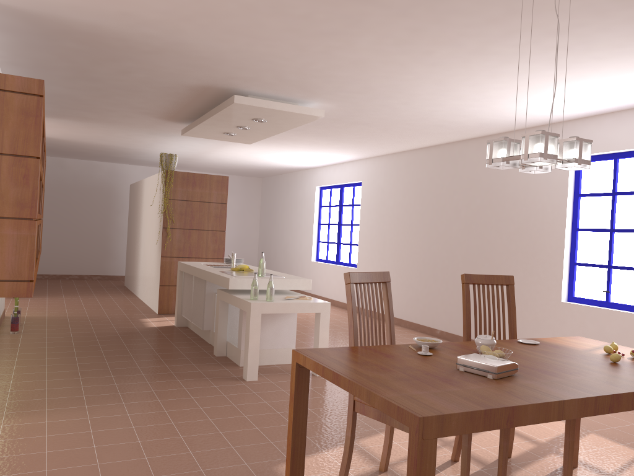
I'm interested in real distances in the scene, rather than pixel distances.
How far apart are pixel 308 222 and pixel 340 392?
6.62m

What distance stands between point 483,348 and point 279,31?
2286mm

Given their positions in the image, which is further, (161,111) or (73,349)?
(161,111)

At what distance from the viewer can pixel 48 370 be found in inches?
177

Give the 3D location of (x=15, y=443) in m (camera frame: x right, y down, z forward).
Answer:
(-1.65, 1.12, 3.01)

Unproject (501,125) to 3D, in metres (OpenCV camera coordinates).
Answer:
(1.96, -1.19, 5.83)

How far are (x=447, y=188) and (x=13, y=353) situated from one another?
5.16m

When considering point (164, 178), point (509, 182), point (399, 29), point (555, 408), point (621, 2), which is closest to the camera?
point (555, 408)

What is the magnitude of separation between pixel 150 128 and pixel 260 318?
3829 millimetres

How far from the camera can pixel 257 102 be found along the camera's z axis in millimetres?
4969

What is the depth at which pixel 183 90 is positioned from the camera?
201 inches

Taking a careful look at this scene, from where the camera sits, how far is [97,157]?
1080cm

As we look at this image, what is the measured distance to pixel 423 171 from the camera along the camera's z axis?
7504 mm

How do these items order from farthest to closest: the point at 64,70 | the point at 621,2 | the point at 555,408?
the point at 64,70 → the point at 621,2 → the point at 555,408

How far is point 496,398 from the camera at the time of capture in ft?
5.88

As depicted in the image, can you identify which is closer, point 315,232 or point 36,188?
point 36,188

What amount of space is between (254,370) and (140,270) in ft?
17.4

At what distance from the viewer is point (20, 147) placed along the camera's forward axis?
2984mm

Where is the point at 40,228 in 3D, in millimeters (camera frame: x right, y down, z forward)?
(-2647, -92, 5257)

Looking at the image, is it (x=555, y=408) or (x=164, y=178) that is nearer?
(x=555, y=408)

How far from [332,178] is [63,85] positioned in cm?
545

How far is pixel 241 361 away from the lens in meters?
4.97

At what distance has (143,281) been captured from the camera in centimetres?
886
